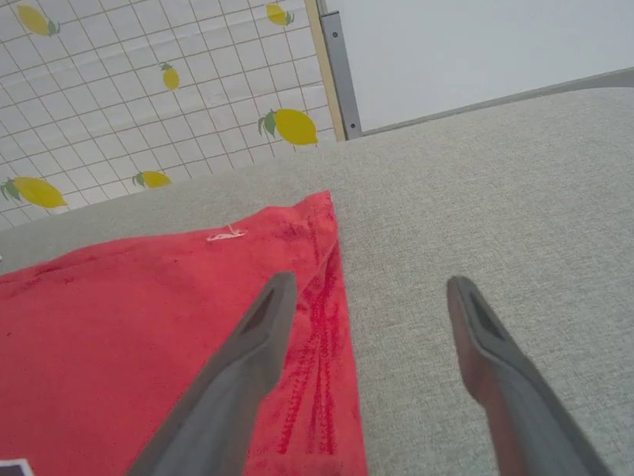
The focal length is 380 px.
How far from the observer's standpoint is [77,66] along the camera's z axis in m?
0.76

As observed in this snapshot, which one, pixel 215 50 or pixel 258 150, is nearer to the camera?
pixel 215 50

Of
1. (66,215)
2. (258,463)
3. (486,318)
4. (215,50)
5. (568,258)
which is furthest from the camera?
(215,50)

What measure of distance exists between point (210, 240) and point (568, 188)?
0.751 feet

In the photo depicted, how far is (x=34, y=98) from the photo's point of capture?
2.588 ft

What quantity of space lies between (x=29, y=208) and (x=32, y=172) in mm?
99

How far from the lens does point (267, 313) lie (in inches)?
3.67

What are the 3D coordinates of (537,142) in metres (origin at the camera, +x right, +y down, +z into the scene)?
(0.168, -0.073, 0.277)

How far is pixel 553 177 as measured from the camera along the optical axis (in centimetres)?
23.5

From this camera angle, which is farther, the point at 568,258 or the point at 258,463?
the point at 568,258

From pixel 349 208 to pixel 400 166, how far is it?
0.221ft

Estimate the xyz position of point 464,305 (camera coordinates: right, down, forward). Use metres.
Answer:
(0.036, 0.016, 0.089)

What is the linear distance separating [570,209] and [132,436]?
0.812 feet

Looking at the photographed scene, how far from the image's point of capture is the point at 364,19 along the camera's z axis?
889mm

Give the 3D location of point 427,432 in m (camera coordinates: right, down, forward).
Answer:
(0.041, 0.072, 0.135)

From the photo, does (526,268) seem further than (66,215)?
No

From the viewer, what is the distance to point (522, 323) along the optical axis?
6.18 inches

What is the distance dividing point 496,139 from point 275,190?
18.1 cm

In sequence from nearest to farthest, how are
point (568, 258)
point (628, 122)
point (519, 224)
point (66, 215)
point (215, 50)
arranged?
1. point (568, 258)
2. point (519, 224)
3. point (628, 122)
4. point (66, 215)
5. point (215, 50)

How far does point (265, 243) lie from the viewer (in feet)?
0.80

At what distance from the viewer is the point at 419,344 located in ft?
0.53

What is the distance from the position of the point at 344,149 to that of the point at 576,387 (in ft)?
0.89

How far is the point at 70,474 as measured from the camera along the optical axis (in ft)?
0.53
